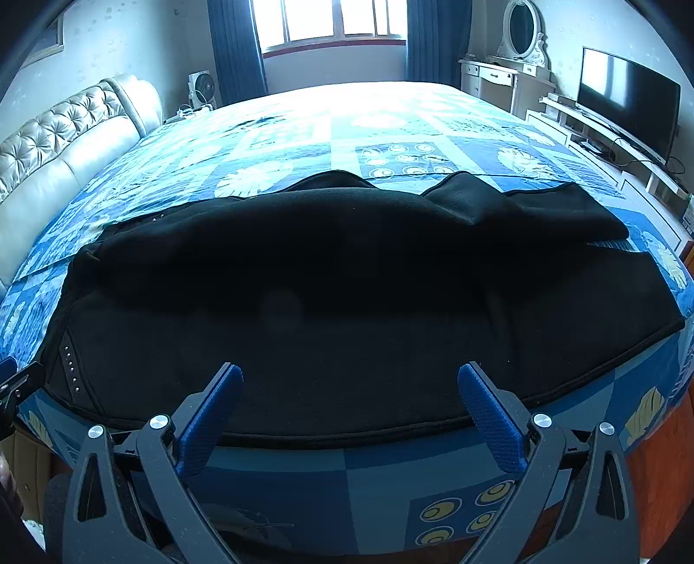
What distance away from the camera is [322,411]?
140mm

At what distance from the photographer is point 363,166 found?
357 millimetres

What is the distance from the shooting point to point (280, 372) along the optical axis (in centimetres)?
15.7

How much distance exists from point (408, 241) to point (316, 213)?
0.241 feet

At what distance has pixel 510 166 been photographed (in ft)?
1.158

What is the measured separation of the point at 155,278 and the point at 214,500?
0.677ft

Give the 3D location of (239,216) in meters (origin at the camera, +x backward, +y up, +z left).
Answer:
(-0.203, 0.055, 0.089)

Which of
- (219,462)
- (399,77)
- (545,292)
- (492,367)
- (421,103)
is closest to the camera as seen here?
(219,462)

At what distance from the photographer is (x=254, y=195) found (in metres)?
0.328

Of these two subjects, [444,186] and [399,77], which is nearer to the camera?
[444,186]

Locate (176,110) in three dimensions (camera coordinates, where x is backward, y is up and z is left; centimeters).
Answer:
(-170.1, 159.9, 158.1)

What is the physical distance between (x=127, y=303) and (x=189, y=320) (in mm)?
98

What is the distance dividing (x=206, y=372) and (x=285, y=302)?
0.077m

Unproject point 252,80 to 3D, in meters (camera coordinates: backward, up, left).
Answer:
(-2.144, 2.199, 1.033)

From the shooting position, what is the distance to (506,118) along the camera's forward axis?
636 millimetres

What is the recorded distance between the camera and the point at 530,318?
0.164 metres

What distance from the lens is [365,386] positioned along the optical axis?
0.486 ft

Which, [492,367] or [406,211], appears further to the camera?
[406,211]

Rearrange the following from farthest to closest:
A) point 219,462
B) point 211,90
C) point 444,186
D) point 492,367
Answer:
1. point 211,90
2. point 444,186
3. point 492,367
4. point 219,462

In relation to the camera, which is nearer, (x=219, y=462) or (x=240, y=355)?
(x=219, y=462)

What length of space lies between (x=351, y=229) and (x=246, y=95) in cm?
309.7

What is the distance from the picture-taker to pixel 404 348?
162 millimetres

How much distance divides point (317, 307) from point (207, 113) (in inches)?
64.96
